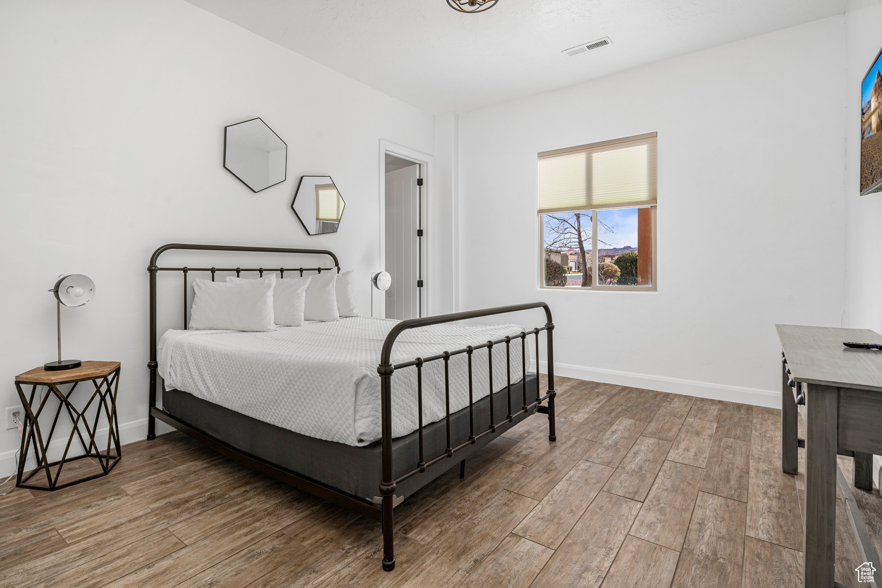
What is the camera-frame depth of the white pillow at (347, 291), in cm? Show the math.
Edge pixels: (342, 272), (349, 316)
True span across the line of sight ≈ 35.1 cm
Span in the image = √((349 − 342)² + (316 − 272)²) = 45 px
Focal length ≈ 440 px
Depth = focal length × true span / span in the image = 440 × 35.1 / 45 = 343.2 cm
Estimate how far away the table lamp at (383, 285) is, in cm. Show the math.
Edge pixels: (373, 274), (373, 316)
True span across the line of sight ≈ 37.6 cm
Span in the image = 316 − 274 = 42 px
Depth = focal length × true span / span in the image = 440 × 37.6 / 42 = 393.9 cm
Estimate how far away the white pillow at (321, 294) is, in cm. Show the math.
Edge pixels: (324, 272), (327, 321)
True span across the line of sight ≈ 35.5 cm
Span in the image = √((327 − 324)² + (321 − 272)²) = 49 px
Depth = focal length × true span / span in the image = 440 × 35.5 / 49 = 318.8 cm
